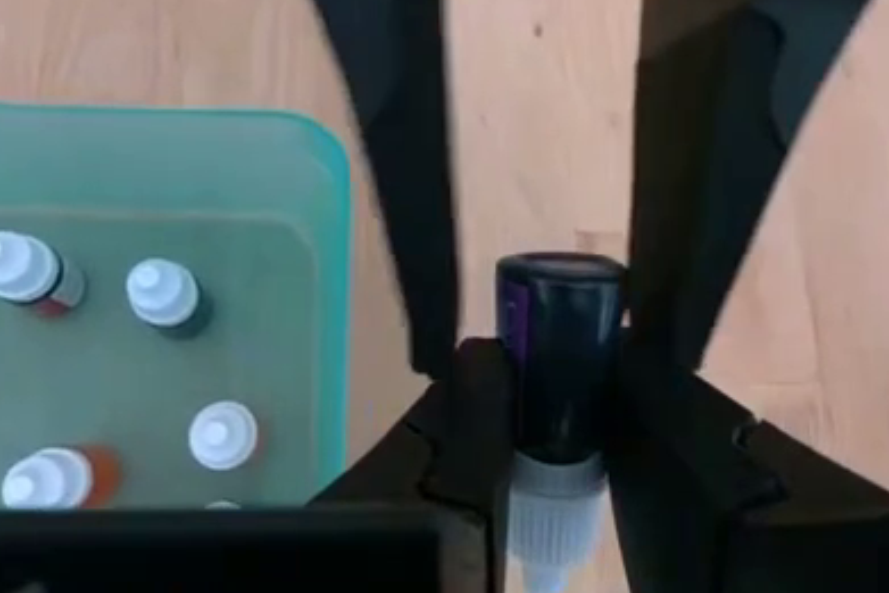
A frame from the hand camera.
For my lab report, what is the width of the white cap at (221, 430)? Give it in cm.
1.7 cm
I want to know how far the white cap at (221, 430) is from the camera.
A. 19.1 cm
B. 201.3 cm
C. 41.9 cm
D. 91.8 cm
A
